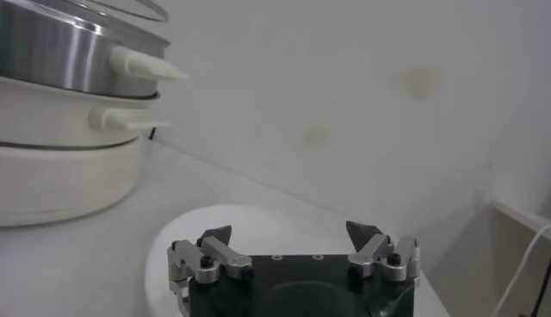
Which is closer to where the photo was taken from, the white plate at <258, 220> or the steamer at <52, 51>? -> steamer
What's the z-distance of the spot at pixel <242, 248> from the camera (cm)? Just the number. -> 37.8
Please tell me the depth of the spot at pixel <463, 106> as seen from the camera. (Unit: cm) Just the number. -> 56.2
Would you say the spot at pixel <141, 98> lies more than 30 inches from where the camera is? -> nope
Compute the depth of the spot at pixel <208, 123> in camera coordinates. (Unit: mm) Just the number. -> 653
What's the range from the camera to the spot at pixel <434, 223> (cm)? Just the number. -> 62.4
